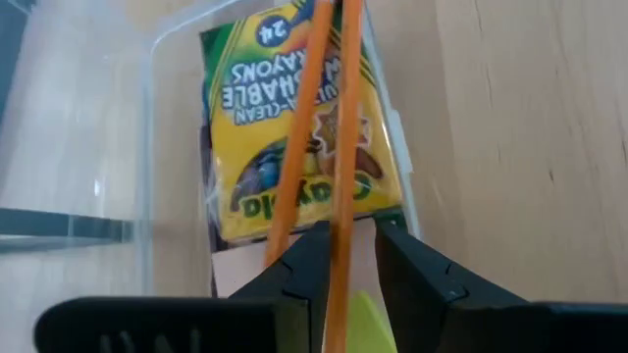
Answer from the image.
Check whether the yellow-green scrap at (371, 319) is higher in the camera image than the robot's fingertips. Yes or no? No.
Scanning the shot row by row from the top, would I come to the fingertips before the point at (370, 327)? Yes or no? Yes.
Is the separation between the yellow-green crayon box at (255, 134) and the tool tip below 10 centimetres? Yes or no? Yes.
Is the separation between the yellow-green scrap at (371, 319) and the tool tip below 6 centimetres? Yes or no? Yes.
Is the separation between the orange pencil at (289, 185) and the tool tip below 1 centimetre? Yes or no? No.
